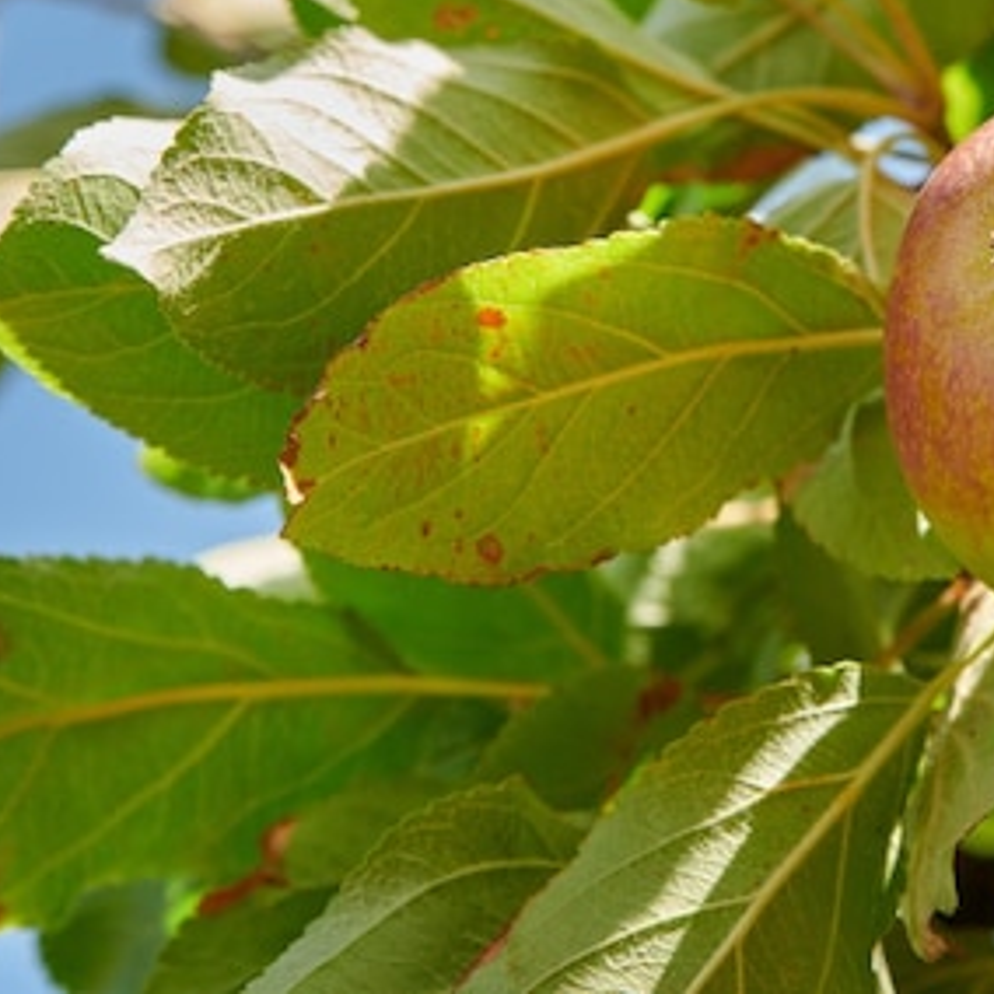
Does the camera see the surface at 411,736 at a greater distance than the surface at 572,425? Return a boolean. True
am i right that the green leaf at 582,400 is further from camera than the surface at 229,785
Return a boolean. False
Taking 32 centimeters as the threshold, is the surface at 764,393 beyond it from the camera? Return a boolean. True
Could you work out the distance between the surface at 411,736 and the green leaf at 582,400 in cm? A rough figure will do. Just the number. 12
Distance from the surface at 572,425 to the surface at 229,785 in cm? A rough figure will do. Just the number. 12
